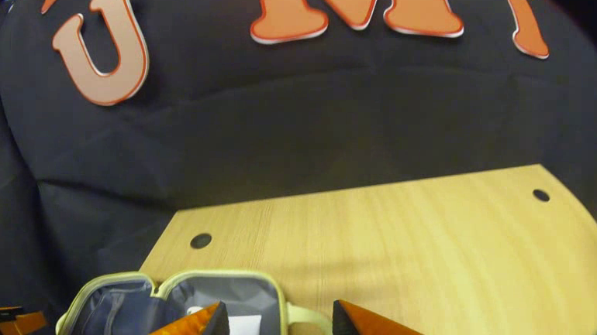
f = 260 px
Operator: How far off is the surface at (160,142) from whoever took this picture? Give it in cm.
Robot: about 44.0 centimeters
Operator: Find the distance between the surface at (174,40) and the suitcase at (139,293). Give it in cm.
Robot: about 47.8 centimeters
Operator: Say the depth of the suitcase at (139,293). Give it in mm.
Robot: about 297 millimeters
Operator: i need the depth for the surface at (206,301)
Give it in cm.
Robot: about 30.6 centimeters
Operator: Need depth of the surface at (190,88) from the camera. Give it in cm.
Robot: about 37.3 centimeters
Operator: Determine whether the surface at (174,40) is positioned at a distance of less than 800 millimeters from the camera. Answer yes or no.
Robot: yes
